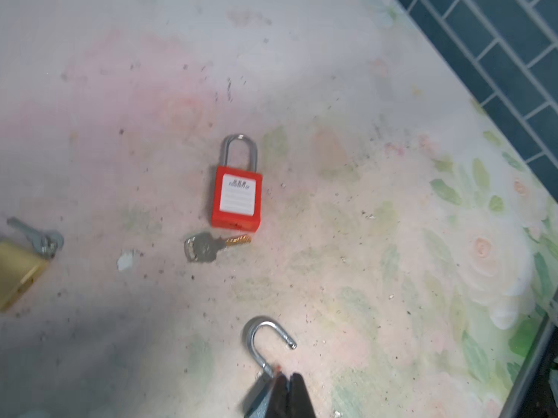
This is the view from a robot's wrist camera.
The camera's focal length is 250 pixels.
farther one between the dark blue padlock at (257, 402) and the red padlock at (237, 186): the red padlock
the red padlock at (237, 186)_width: 1.5 inches
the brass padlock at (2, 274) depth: 6.1 inches
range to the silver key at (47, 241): 6.9 inches
